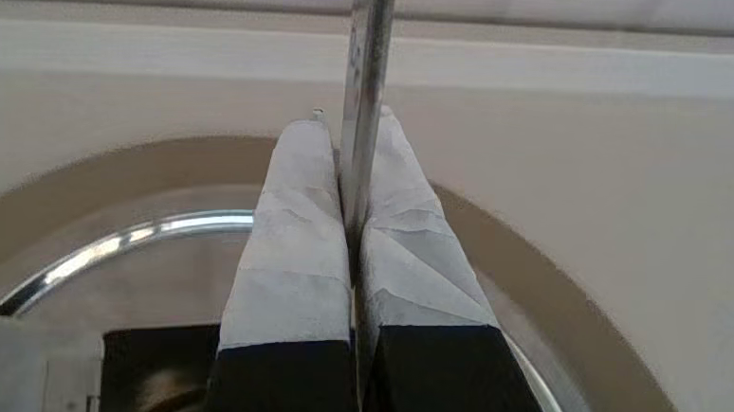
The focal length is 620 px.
Q: What's the camera depth reading for point <218, 141> (inches)?
A: 10.6 in
Q: camera-to-point <540, 85> minus camera-to-point <561, 269> (inches)?
A: 2.3 in
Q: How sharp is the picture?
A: The picture is somewhat soft, with little fine detail.
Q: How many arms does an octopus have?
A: Eight arms
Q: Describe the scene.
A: Two gripper fingers with pale, creased wrapping and black bases hold a thin metal piece upright. Behind them is a round object with a shiny rim on a beige surface, with a darker brownish band around it.
Q: The point seen at <56, 184> is how far from the camera (inches)?
A: 9.5 in
Q: how far away is point <507, 199> from point <540, 85>
Measure in inches.
A: 3.1 in
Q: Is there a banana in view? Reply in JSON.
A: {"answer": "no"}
